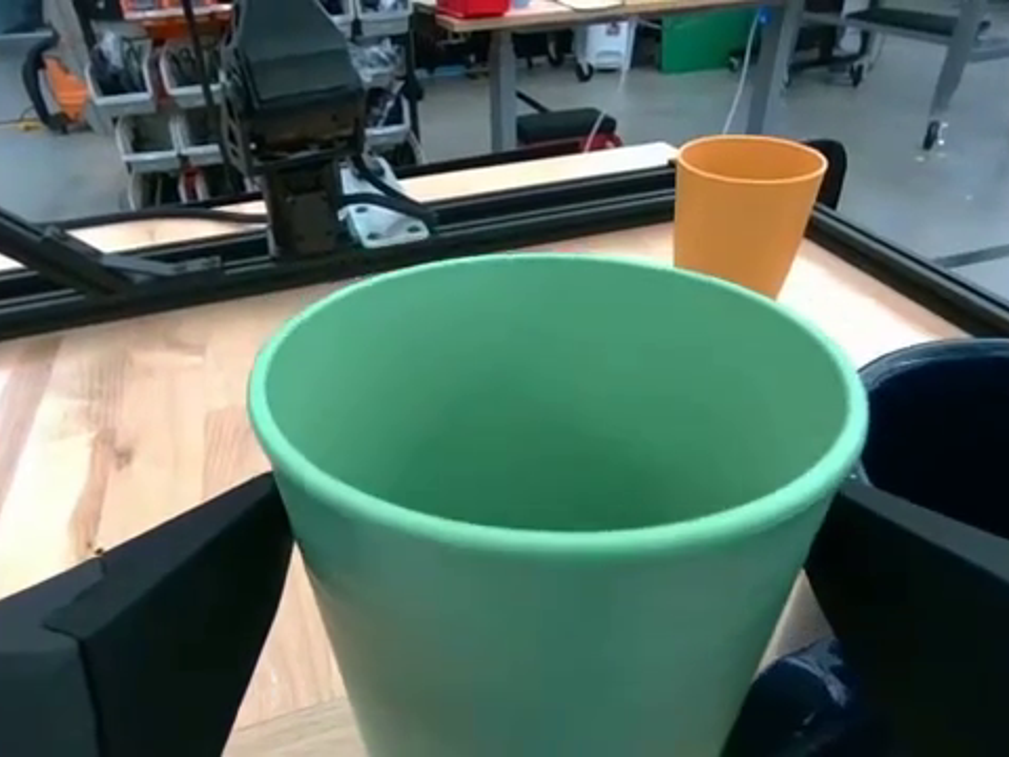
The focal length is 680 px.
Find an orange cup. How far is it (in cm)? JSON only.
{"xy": [759, 221], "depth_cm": 35.9}
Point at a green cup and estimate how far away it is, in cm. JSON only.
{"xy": [560, 427], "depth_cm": 14.8}
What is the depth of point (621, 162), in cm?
65.4
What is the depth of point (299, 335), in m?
0.112
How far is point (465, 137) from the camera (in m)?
3.133
